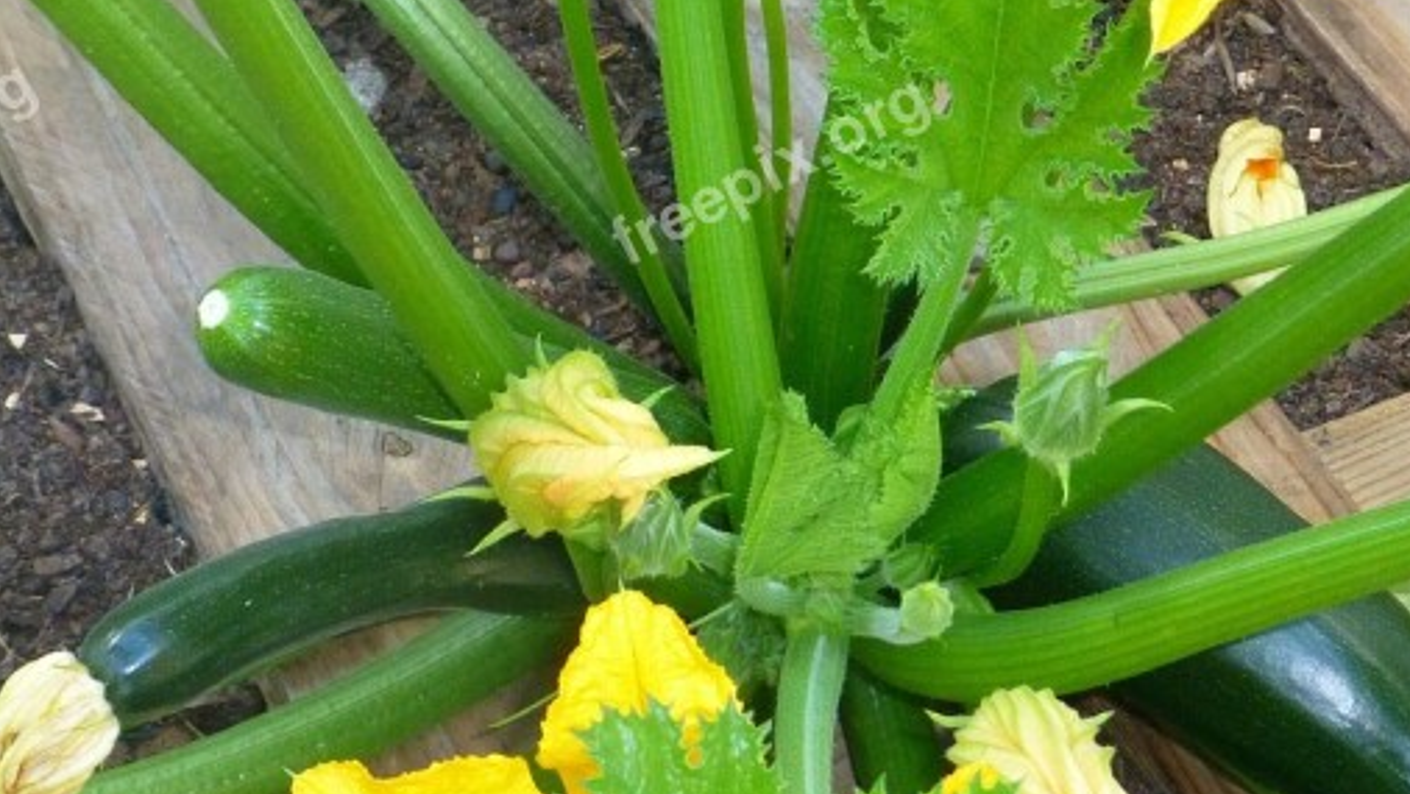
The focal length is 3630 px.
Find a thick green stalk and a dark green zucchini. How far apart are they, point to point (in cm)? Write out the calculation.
Thick green stalk: at (277, 48), depth ≈ 94.4 cm
Dark green zucchini: at (316, 600), depth ≈ 111.6 cm
Difference across the image ≈ 16.0 cm
Depth difference = 111.6 - 94.4 = 17.2 cm
Distance = √(difference across the image² + depth difference²) = √(16.0² + 17.2²) = 23.5 cm
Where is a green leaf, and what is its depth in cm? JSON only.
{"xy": [993, 59], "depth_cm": 100.1}
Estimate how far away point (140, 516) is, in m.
1.228
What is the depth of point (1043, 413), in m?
0.989
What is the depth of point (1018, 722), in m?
1.032
